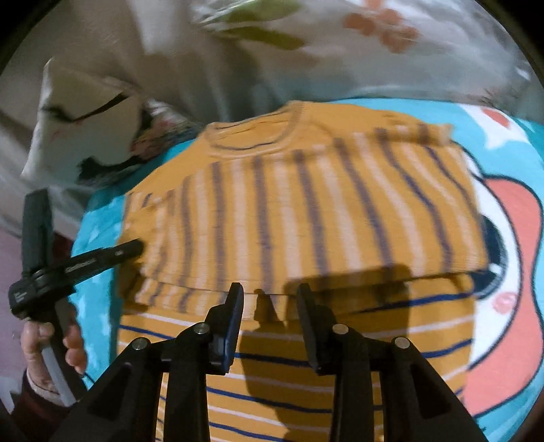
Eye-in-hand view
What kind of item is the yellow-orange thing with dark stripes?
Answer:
A garment, like a shirt
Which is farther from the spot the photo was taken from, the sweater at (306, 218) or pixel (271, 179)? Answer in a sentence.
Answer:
I think pixel (271, 179).
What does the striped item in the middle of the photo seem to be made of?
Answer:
Fabric
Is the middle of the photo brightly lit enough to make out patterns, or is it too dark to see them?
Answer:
Bright enough
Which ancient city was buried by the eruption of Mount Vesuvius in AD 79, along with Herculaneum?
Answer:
Pompeii
